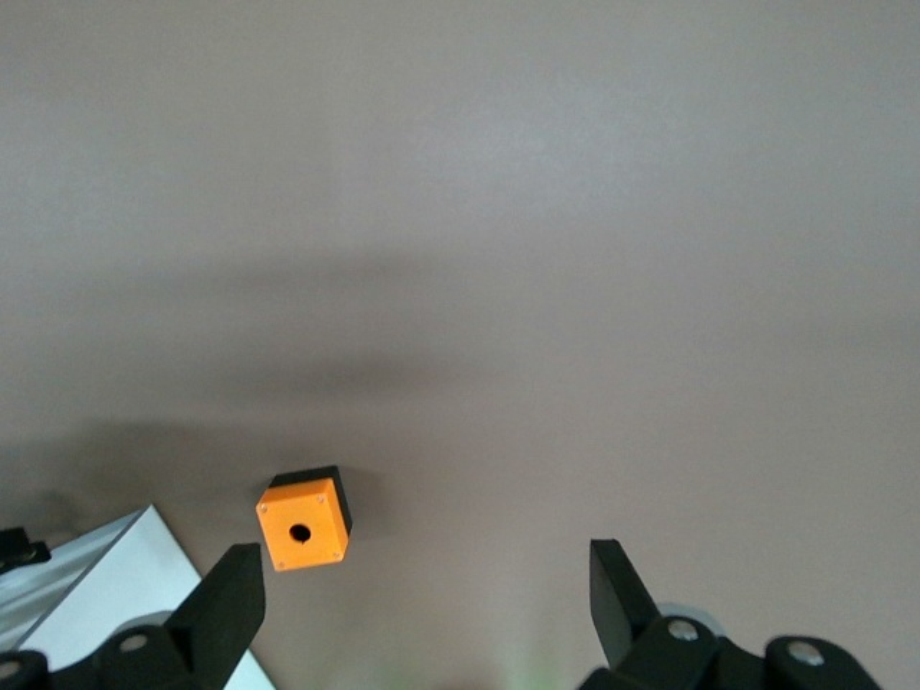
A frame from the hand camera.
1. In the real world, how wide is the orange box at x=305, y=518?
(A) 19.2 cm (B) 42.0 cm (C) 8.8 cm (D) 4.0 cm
(C) 8.8 cm
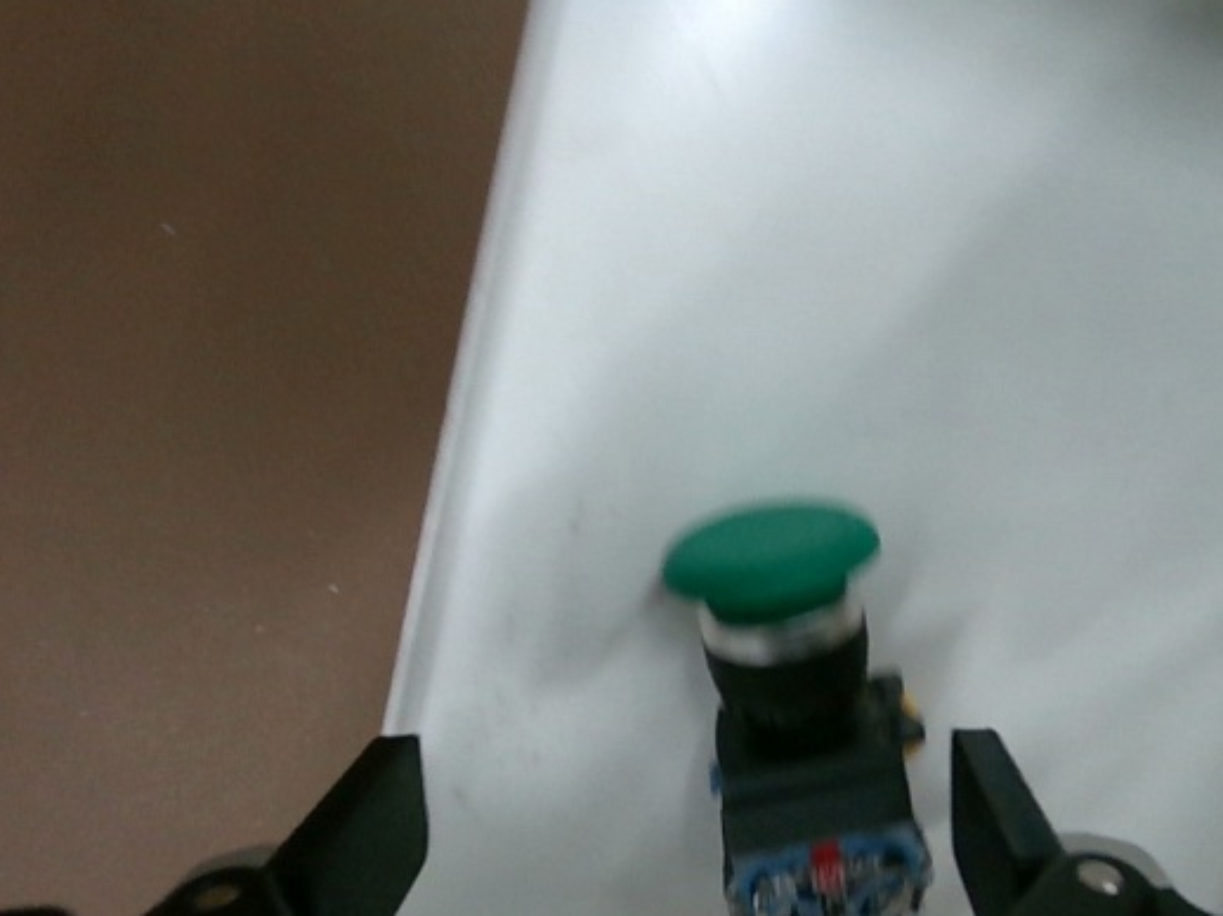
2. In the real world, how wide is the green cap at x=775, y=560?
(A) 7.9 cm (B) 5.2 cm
(B) 5.2 cm
